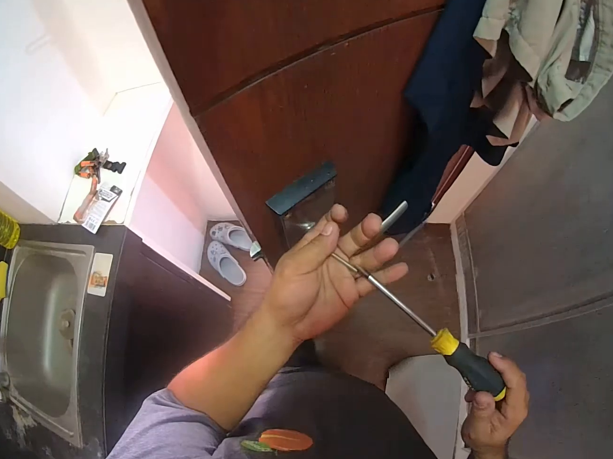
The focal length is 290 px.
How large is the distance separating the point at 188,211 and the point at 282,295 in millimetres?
1118

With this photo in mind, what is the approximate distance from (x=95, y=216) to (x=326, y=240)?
0.502 metres

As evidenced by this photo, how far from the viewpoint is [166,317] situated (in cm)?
66.7

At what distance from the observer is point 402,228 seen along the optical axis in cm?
60.0

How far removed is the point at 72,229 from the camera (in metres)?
0.497

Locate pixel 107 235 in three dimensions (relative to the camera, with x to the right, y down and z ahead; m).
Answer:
(-0.396, 0.012, 0.483)

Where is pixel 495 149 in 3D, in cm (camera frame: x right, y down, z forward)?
(45.2, -19.0, 57.1)

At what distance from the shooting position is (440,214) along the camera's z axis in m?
1.406

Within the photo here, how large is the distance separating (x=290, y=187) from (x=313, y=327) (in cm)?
13.3

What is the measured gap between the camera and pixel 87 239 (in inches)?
19.15

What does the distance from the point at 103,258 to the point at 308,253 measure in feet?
1.493

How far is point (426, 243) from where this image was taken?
1359 mm

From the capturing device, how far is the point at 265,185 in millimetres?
247

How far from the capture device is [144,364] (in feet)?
1.826

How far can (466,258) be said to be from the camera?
118.3 cm

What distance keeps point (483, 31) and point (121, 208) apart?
641mm

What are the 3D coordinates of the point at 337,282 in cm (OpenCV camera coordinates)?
(2.9, 4.9, 26.9)

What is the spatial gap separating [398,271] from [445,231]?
1306 millimetres
